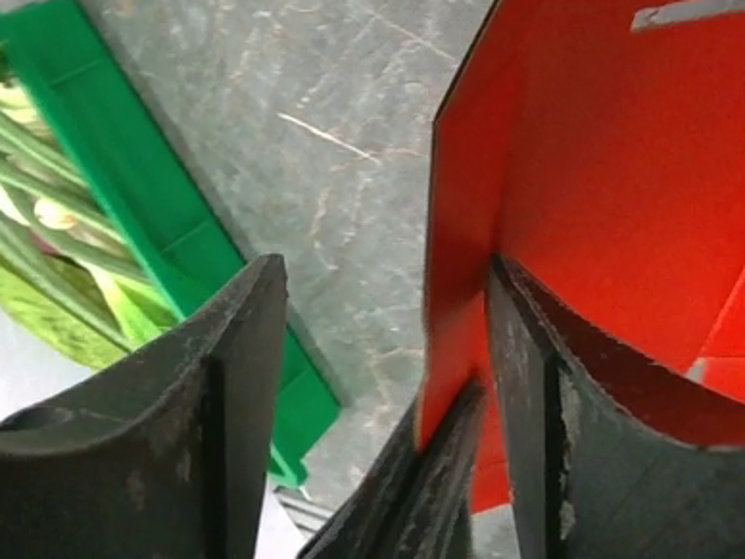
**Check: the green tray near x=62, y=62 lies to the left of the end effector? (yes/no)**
Yes

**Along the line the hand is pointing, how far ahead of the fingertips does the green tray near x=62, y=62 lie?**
About 0.273 m

